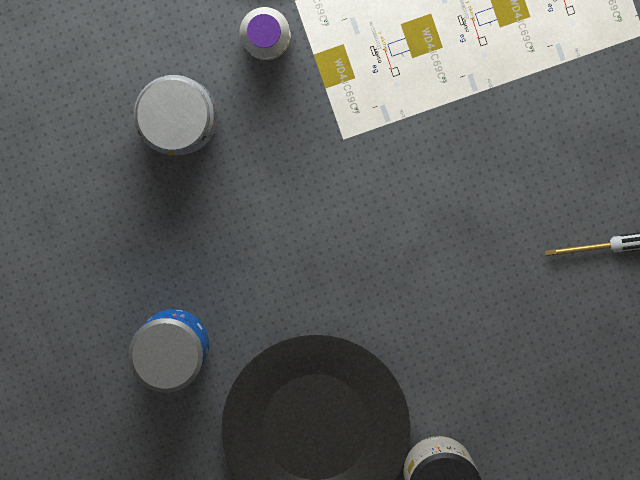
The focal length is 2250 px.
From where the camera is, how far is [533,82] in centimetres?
209.8

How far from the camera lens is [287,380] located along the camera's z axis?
6.906ft

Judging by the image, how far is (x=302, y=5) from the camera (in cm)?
209.5

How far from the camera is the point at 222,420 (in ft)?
6.869

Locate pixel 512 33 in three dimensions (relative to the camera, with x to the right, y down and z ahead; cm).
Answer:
(17.9, -19.2, 209.6)

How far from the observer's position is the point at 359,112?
209.9 centimetres

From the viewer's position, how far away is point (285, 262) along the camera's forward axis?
2.105 meters

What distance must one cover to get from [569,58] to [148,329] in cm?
47.1

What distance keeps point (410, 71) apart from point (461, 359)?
274 mm

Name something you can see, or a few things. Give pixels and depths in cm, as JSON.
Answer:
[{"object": "jar", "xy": [175, 115], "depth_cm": 199.1}, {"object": "can", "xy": [168, 350], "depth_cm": 198.6}]

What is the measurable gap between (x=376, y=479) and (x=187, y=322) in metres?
0.244

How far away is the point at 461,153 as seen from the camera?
2101mm

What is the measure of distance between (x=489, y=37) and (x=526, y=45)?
3.5cm

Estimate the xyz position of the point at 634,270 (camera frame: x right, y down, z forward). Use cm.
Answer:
(29.4, 2.9, 210.6)

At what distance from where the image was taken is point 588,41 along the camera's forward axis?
2.096 meters
